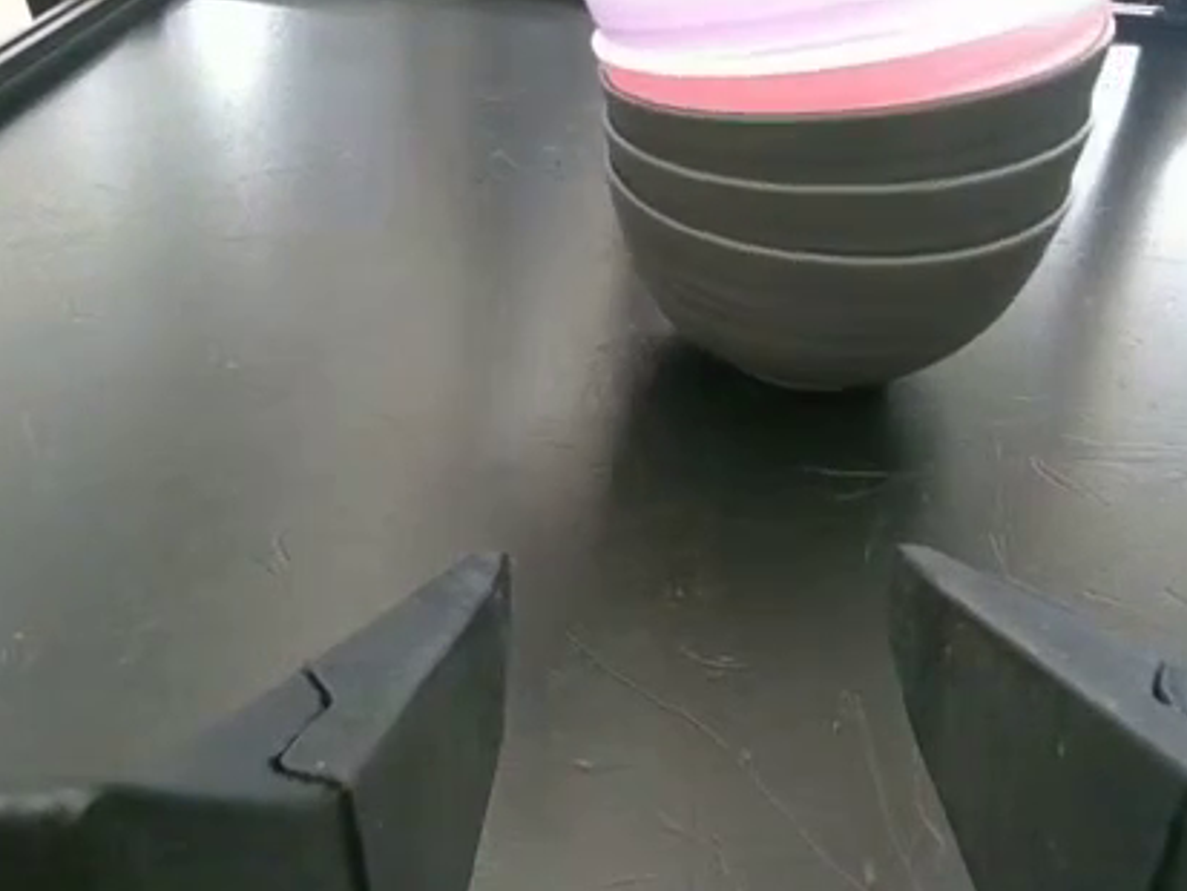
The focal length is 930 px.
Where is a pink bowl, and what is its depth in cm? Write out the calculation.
Location: (952, 70)
Edges: (639, 99), (1104, 40)
Size in pixels = √((1104 - 639)² + (99 - 40)²) = 469 px
True size ≈ 11.8 cm
Depth = focal length · true size / size in pixels = 930 · 11.8 / 469 = 23.4 cm
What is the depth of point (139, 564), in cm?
26.7
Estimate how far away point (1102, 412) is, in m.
0.340
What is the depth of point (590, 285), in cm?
38.8
